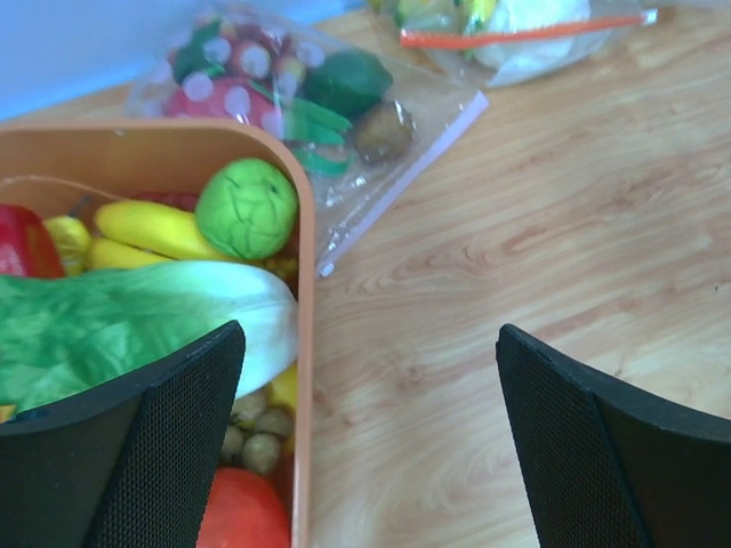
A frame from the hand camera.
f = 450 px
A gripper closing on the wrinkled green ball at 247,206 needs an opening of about 6 cm.
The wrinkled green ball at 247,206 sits 29 cm from the camera.
